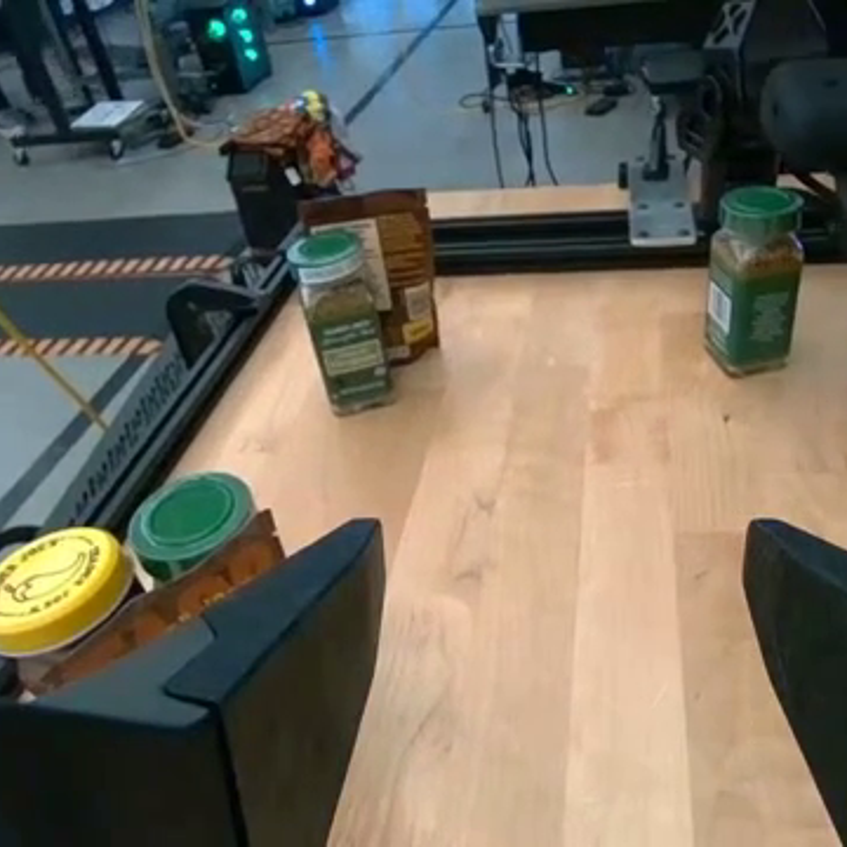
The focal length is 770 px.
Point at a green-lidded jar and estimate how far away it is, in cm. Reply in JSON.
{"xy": [756, 262], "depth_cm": 43.1}
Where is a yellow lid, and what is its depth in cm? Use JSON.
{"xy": [50, 591], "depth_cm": 25.1}
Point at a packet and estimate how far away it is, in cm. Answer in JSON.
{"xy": [384, 215], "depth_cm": 47.0}
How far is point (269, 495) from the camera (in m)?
0.441
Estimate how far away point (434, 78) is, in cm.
410.9
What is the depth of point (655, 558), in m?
0.373
